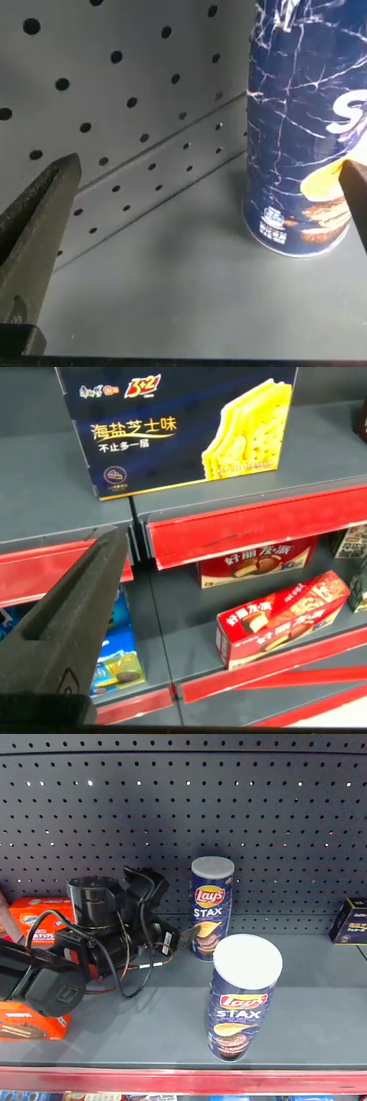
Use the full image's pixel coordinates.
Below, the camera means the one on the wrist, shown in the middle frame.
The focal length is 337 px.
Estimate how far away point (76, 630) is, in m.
0.078
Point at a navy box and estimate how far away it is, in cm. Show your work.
Position in the image: (179, 428)
Edge pixels: (75, 433), (283, 433)
Size in pixels = 283 - 75 = 208 px
Actual size ≈ 16.5 cm
Depth = focal length * actual size / size in pixels = 337 * 16.5 / 208 = 26.7 cm
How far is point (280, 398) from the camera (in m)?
0.266
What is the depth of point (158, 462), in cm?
27.8
